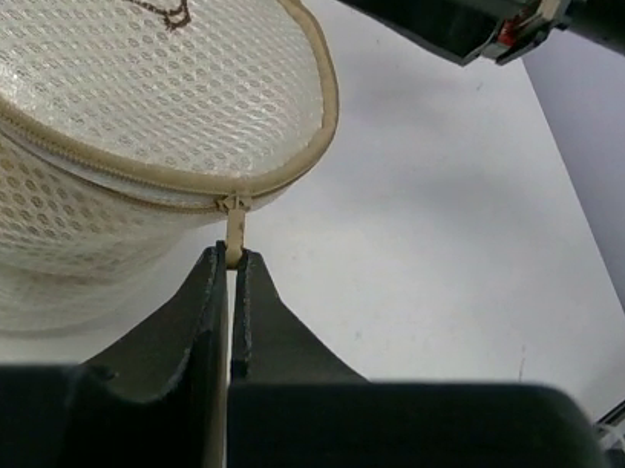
> Less than 25 centimeters between the lens and the laundry bag at (63, 49)? (Y/N)
Y
> Camera distance of pixel (152, 14)?
16.3 centimeters
> Tell me the distance from the viewpoint to pixel (242, 52).
17.9 centimeters
> What's the z-distance of pixel (285, 95) from the camera?
18.5 centimeters
> Is pixel (489, 326) nearer the camera than pixel (371, 361), or is it the reverse?
pixel (371, 361)
